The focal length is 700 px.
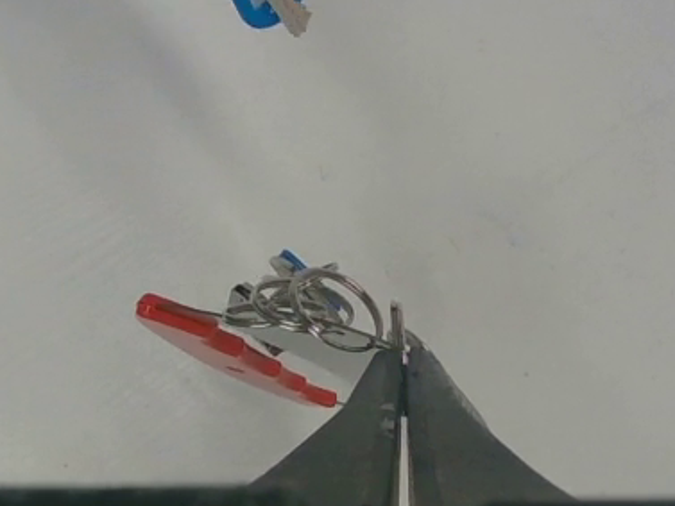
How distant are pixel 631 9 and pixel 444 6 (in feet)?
0.435

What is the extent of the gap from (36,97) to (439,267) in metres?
0.233

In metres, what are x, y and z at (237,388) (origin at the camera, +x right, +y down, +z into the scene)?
(-0.051, 0.070, 0.364)

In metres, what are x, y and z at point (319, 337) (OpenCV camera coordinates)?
(-0.004, 0.018, 0.153)

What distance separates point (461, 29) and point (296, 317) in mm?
331

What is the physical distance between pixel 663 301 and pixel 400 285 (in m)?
0.167

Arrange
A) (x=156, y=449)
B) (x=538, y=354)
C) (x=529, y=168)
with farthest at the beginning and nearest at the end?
(x=529, y=168) → (x=538, y=354) → (x=156, y=449)

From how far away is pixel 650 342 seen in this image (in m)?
0.404

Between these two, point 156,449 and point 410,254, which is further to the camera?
point 410,254

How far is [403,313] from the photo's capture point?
0.382m

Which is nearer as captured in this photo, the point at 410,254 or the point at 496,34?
the point at 410,254

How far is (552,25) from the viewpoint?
445mm

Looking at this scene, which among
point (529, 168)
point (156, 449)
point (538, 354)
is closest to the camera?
point (156, 449)

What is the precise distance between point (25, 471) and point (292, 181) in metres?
0.196

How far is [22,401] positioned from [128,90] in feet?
0.558

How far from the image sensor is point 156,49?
0.401 meters

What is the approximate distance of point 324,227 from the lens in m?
0.391

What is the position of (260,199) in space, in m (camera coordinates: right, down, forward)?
(-0.041, -0.029, 0.390)

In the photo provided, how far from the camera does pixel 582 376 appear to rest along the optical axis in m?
0.393

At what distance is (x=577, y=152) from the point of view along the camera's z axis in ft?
1.397

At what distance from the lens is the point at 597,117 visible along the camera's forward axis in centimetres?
43.4

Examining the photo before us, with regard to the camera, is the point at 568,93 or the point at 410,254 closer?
the point at 410,254

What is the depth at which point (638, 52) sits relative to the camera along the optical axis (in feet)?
1.479
